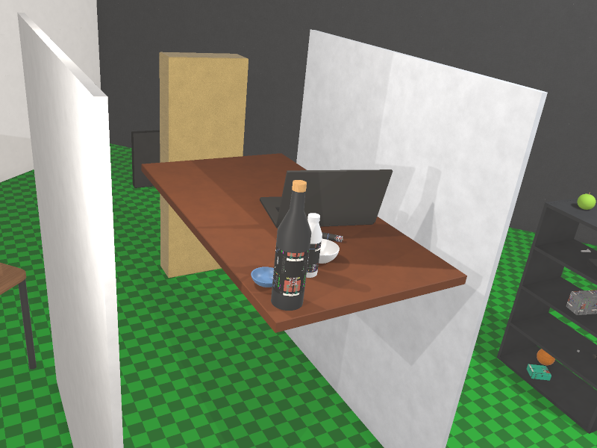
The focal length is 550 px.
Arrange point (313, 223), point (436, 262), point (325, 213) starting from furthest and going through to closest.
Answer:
1. point (325, 213)
2. point (436, 262)
3. point (313, 223)

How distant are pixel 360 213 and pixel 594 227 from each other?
1.078 meters

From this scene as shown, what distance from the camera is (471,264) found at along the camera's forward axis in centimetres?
160.5

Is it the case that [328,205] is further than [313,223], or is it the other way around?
[328,205]

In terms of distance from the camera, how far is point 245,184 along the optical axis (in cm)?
195.9

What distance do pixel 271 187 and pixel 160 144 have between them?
3.687 ft

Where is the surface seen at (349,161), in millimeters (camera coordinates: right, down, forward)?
(191, -233, 2062)

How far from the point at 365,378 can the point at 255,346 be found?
633 mm

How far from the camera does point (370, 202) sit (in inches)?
66.43

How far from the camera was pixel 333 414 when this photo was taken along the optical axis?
2.243 meters

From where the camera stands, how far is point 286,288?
48.87 inches

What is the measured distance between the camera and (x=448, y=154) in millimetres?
1627

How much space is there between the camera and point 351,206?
1677 mm

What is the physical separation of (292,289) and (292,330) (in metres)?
1.458

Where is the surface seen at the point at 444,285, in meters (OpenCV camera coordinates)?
(0.391, 0.165, 1.476)

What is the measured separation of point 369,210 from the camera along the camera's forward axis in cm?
170.7

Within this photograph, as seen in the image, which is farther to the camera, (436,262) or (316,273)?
(436,262)

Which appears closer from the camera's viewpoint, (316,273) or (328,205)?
(316,273)

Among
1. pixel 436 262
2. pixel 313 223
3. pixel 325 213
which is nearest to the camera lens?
pixel 313 223

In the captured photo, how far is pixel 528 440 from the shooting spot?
2220 mm

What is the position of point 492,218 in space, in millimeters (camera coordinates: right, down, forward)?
(533, -15, 1516)

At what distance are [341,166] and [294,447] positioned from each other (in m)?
1.075

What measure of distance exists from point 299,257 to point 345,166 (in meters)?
0.940
